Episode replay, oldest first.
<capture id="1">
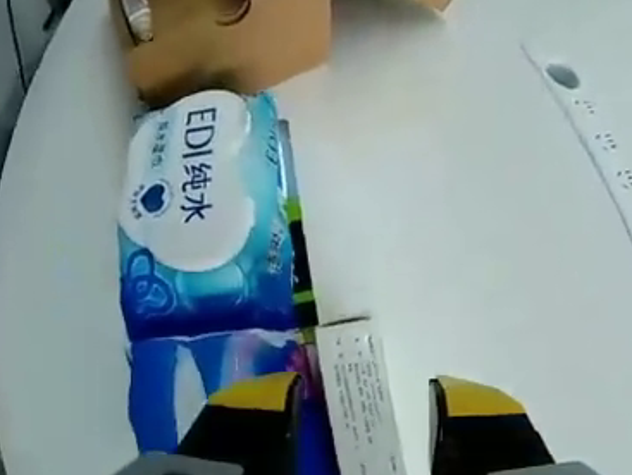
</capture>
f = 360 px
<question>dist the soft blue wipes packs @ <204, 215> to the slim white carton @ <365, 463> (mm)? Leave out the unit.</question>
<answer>130</answer>
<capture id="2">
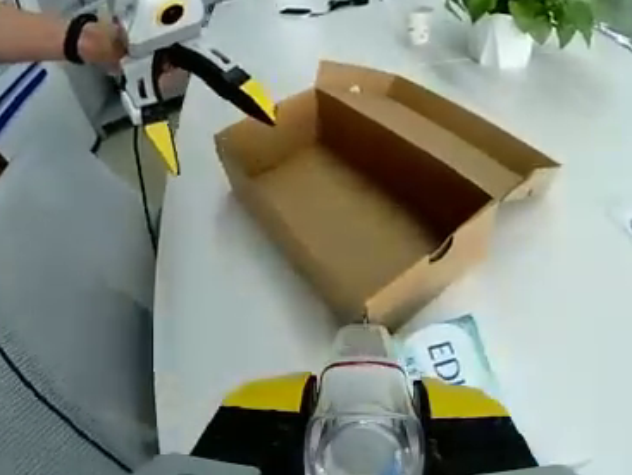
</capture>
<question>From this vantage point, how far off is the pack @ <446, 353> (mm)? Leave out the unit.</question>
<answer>239</answer>
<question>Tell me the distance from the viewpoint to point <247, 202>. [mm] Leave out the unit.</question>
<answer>440</answer>
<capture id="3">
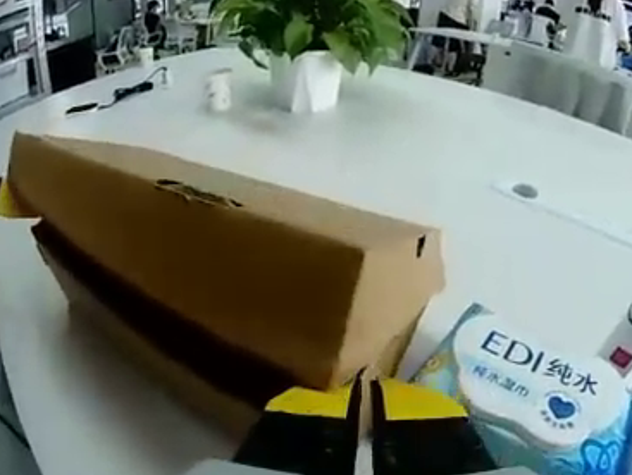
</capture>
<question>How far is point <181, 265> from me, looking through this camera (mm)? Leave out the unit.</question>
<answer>115</answer>
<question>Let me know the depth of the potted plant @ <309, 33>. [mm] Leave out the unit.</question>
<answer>522</answer>
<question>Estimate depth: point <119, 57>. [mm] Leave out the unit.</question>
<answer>3953</answer>
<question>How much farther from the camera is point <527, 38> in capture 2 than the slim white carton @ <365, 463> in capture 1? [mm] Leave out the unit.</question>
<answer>407</answer>
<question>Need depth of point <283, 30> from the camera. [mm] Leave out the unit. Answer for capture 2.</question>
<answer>899</answer>
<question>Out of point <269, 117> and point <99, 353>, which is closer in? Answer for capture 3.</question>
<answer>point <99, 353></answer>
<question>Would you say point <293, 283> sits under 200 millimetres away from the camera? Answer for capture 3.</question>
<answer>yes</answer>
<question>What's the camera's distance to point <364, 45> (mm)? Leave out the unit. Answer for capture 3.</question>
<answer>616</answer>
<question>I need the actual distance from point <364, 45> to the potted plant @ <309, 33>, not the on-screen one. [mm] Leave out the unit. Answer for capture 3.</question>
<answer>144</answer>
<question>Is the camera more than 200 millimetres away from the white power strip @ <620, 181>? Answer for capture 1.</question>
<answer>yes</answer>
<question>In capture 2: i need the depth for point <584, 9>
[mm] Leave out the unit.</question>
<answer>393</answer>
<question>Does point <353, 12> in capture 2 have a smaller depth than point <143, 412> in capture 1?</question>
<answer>no</answer>
